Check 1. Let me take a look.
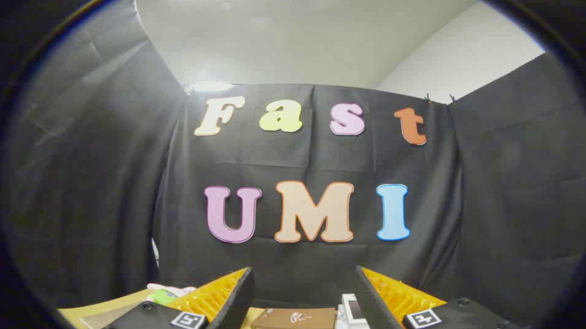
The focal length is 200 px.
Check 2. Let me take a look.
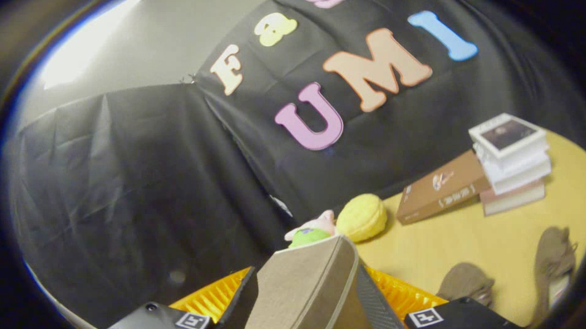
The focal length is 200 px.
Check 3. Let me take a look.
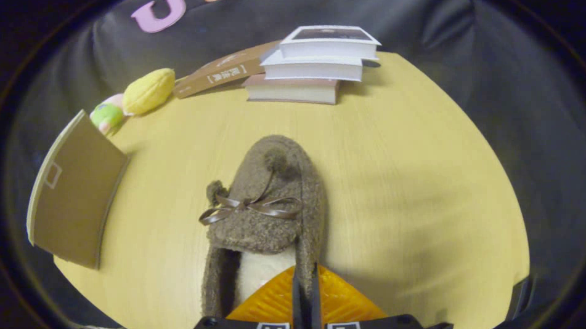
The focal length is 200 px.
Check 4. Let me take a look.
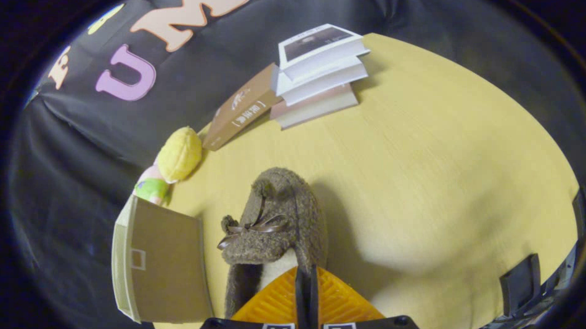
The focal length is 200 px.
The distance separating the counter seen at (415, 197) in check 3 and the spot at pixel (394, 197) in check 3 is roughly 1.0 inches.
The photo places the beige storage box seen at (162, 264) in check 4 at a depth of 10.0 inches.
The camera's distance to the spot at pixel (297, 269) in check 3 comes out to 4.8 inches.
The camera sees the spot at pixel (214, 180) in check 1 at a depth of 42.0 inches.
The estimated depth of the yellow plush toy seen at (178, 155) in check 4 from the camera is 19.8 inches.
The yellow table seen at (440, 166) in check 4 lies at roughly 8.1 inches from the camera.
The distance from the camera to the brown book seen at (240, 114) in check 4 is 17.1 inches.
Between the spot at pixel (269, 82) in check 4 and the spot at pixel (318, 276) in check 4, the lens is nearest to the spot at pixel (318, 276) in check 4.
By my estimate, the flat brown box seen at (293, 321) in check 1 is 17.4 inches from the camera.
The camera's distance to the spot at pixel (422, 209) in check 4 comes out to 7.7 inches.
